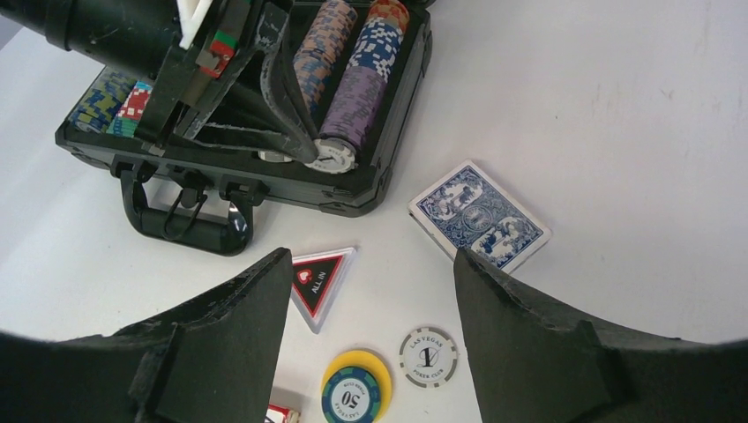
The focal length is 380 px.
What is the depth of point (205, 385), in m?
0.073
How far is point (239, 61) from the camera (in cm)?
15.2
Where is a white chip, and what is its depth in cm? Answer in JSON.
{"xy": [427, 348], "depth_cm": 26.8}
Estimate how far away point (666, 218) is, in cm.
27.9
